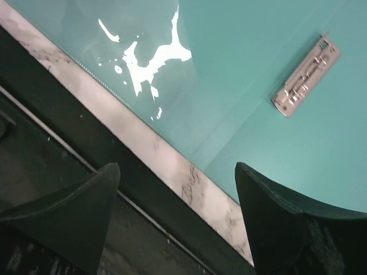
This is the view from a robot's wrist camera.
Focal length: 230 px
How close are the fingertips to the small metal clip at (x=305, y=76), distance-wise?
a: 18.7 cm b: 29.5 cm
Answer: a
